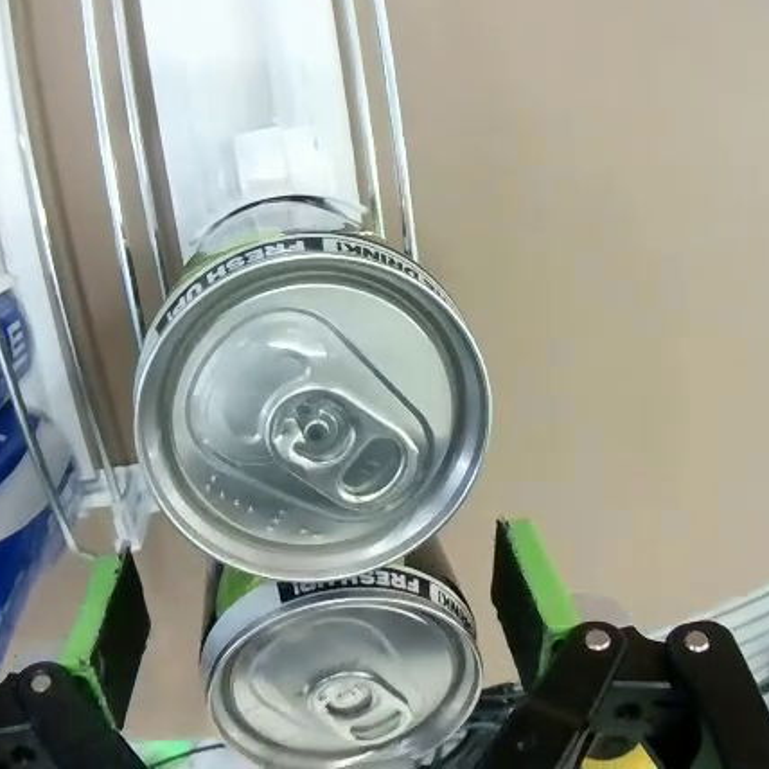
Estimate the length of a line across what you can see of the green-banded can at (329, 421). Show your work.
Actual size ≈ 6.5 cm
Edge pixels: (169, 298), (450, 515)
Apparent size = √((450 - 169)² + (515 - 298)²) = 355 px
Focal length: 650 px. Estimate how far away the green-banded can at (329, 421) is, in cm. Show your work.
Distance = focal length × actual size / apparent size = 650 × 6.5 / 355 = 11.9 cm
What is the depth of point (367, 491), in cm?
11.6
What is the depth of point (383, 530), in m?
0.117
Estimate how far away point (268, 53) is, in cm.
21.0
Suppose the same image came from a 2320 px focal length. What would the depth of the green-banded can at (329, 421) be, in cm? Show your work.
Distance = focal length × actual size / apparent size = 2320 × 6.5 / 355 = 42.5 cm
